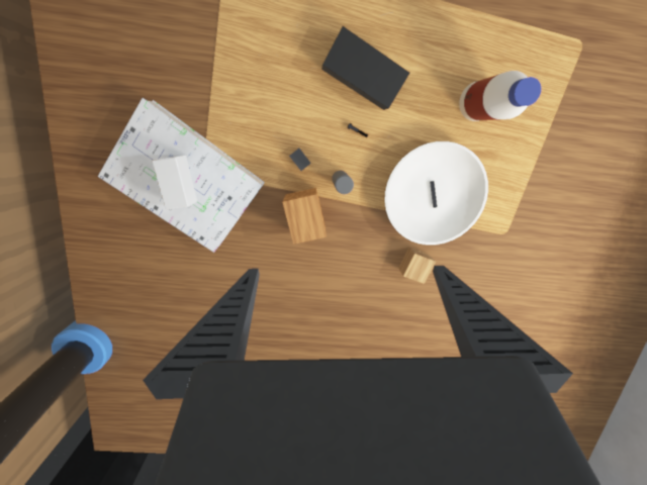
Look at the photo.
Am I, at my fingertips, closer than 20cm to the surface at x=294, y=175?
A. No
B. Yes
A
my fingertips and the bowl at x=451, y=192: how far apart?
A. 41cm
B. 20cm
A
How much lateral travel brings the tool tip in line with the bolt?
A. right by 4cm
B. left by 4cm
A
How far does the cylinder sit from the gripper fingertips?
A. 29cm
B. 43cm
A
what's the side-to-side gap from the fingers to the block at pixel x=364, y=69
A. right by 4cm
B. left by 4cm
A
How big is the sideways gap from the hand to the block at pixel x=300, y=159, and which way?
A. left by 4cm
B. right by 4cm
A
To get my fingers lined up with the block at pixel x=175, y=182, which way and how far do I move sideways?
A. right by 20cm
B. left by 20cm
B
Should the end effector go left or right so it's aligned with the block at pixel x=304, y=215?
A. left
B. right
A
